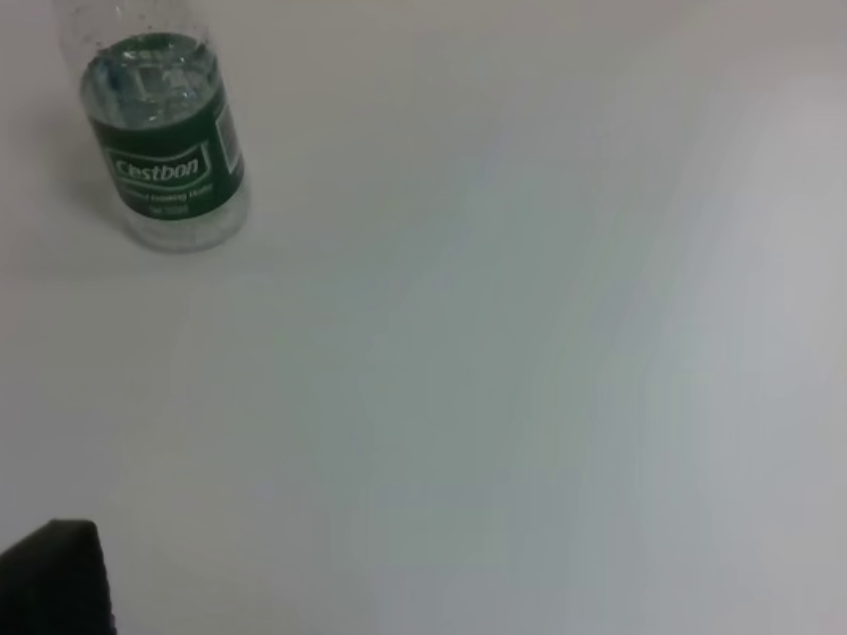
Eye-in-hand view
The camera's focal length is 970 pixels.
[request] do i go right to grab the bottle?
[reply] no
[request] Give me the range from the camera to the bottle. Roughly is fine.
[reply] 364 mm
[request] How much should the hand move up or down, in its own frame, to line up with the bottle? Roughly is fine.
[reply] 35 mm up
